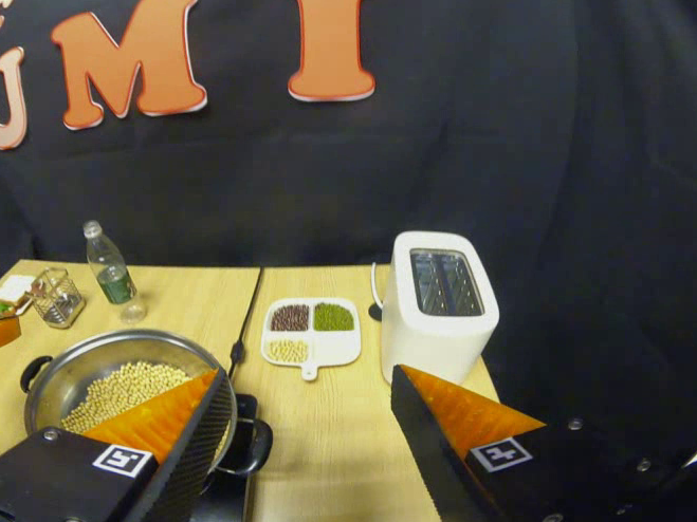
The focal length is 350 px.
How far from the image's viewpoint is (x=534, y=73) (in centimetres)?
38.8

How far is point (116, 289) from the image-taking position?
0.401 meters

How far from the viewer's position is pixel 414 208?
0.566 metres

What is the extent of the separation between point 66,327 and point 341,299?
471 millimetres

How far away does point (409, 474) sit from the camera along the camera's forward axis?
295mm

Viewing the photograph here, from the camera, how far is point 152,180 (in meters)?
0.503

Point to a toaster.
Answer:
[441,304]

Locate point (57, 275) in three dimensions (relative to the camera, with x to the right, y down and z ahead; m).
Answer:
(-0.474, 0.043, 0.405)

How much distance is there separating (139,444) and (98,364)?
34.6cm

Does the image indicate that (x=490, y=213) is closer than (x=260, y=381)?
No

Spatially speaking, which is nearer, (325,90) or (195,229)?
(325,90)

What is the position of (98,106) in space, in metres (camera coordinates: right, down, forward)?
(-0.418, -0.291, 0.397)

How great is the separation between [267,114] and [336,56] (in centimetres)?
14.3

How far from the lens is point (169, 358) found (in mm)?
344

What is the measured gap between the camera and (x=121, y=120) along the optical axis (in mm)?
421

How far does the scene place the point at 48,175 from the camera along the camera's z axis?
462 millimetres

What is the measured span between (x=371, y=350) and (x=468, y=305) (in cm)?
17.0

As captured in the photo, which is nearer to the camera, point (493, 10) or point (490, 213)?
point (493, 10)

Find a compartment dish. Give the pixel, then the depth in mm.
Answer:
[312, 332], 461 mm
